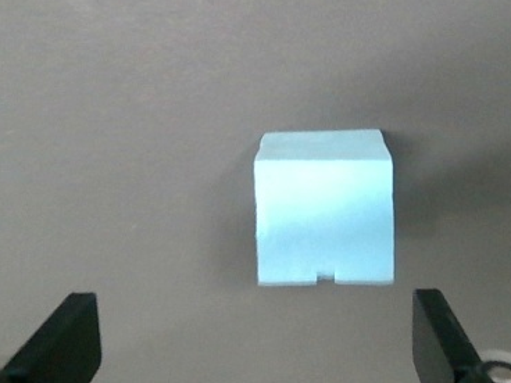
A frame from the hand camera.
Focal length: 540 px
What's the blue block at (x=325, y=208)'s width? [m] About 0.058 m, judging by the image.
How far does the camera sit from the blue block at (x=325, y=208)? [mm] Somewhere near 226 mm.
